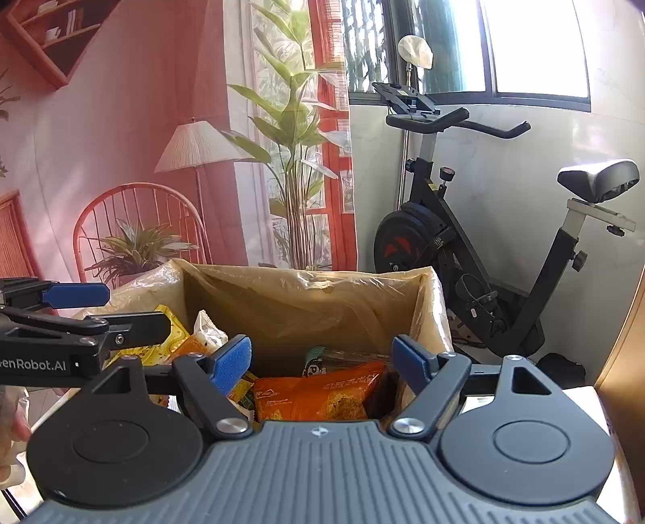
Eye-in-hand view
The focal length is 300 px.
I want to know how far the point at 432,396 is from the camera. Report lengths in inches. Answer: 2.6 in
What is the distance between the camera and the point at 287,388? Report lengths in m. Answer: 0.263 m
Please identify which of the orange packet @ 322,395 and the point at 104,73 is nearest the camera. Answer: the orange packet @ 322,395
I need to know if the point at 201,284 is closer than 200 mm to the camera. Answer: nope
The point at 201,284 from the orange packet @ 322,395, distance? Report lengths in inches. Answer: 7.7 in
